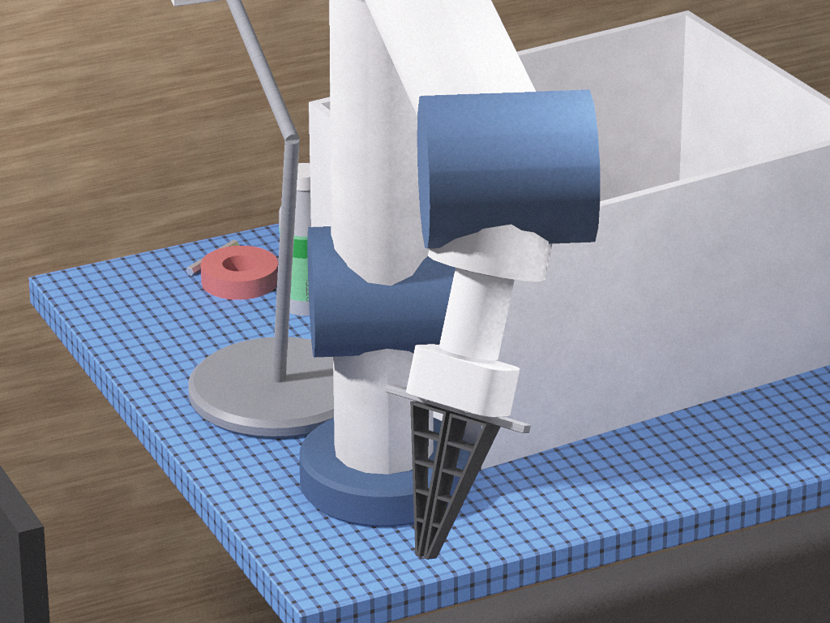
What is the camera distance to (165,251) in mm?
3268

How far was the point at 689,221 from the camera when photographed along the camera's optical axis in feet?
9.58

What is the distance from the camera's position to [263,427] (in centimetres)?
295.5

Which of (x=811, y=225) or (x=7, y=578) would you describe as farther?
(x=811, y=225)

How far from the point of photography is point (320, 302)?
2.75m

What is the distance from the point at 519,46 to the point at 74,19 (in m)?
0.52

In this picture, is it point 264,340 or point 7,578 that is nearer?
point 7,578

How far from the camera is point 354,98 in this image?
8.722ft

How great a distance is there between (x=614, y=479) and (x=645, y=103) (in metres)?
0.47

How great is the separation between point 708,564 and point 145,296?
3.733ft

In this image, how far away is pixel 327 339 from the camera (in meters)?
2.77

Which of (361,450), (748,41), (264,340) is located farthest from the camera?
(748,41)

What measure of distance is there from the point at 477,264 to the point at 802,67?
5.282ft

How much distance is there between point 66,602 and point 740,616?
0.79 m

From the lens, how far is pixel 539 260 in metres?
2.38

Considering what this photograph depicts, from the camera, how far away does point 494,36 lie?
2.44m

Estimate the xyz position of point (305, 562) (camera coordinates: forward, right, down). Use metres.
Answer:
(2.792, -0.088, 0.202)

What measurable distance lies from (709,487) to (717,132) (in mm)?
445

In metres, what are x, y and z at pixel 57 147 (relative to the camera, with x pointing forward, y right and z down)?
(3.528, -0.364, -0.167)

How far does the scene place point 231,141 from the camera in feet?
11.86

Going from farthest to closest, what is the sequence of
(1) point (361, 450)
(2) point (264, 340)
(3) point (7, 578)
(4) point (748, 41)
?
1. (4) point (748, 41)
2. (2) point (264, 340)
3. (1) point (361, 450)
4. (3) point (7, 578)

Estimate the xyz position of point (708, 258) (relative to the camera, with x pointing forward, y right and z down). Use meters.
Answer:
(2.947, 0.250, -0.045)
